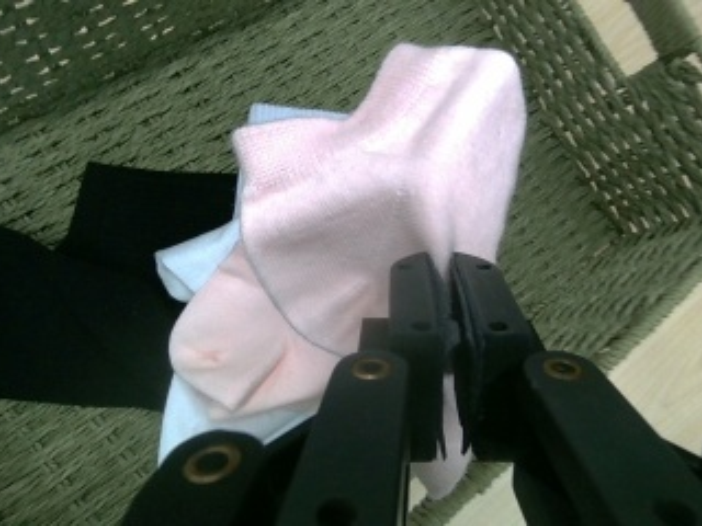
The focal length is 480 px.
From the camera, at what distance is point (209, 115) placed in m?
0.27

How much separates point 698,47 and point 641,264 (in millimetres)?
106

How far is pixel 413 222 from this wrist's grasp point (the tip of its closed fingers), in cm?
1.8

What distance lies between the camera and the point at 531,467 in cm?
7.1

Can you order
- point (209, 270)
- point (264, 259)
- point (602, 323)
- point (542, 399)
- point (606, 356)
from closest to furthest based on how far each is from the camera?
point (542, 399) → point (264, 259) → point (606, 356) → point (602, 323) → point (209, 270)

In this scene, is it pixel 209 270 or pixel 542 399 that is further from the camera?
pixel 209 270

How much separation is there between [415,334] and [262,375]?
0.15m

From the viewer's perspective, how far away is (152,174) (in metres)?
0.26

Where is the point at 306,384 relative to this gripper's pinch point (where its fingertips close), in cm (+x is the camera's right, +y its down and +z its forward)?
(-4.0, 4.8, 11.0)

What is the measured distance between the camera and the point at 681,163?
239mm

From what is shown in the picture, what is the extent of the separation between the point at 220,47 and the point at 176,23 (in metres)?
0.03

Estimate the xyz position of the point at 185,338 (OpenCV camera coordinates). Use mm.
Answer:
(-74, 34, 222)

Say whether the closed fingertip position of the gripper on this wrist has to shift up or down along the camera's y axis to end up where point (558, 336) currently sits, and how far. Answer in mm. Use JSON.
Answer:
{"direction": "down", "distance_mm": 29}

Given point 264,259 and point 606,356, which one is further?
point 606,356

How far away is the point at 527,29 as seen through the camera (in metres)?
0.29

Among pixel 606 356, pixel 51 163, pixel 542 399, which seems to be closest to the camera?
pixel 542 399

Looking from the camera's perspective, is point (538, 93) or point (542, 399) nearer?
point (542, 399)

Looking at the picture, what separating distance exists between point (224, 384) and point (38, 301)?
95 mm

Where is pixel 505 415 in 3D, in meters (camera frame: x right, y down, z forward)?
(0.027, 0.026, 0.080)

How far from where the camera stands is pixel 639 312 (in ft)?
0.62

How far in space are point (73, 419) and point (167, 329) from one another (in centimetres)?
6.5

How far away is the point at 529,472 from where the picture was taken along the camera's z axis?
7.3 centimetres

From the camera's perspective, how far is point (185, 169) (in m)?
0.27

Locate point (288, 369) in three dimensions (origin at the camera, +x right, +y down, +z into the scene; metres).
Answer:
(-0.028, 0.049, 0.222)

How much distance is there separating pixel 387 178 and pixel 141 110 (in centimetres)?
20.6

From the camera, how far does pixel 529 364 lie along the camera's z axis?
71 mm

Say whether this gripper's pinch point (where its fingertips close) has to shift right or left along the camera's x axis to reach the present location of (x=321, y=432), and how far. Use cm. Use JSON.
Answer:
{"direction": "left", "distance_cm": 2.4}
